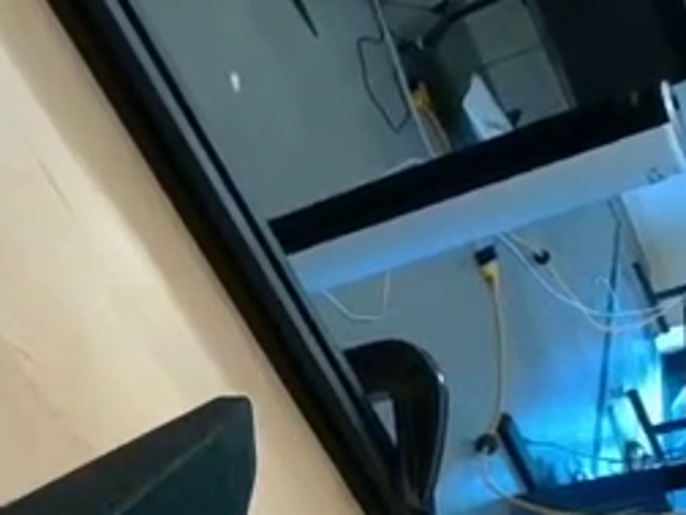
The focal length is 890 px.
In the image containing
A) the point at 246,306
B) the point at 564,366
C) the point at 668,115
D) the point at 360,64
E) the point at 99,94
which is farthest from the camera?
the point at 564,366

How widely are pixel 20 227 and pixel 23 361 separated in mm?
42

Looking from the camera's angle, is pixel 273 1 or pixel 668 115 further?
pixel 273 1

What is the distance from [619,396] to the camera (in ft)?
13.04

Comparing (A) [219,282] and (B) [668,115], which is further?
(B) [668,115]

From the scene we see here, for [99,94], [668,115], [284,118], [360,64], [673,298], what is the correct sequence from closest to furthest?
[99,94]
[668,115]
[284,118]
[360,64]
[673,298]

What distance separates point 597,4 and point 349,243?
1.79 m

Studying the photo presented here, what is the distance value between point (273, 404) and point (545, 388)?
10.065ft

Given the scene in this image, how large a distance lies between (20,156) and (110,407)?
0.272ft

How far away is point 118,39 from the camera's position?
331 mm

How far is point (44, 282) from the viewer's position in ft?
0.94

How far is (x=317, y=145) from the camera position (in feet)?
7.72

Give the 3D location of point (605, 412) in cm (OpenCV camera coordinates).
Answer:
(116.0, 68.4, 376.0)

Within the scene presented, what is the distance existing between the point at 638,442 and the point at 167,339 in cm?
402.7

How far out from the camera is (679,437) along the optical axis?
12.990ft

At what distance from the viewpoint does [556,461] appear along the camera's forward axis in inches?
123.33

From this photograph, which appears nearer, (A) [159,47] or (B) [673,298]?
(A) [159,47]

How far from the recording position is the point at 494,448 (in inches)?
106.89

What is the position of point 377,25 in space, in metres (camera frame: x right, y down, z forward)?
(0.124, -0.760, 2.960)

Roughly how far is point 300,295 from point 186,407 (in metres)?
0.07

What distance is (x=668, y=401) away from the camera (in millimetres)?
4419

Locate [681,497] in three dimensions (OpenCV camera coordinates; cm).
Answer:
(100.6, 71.2, 248.6)

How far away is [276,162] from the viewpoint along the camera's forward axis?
215.8 cm
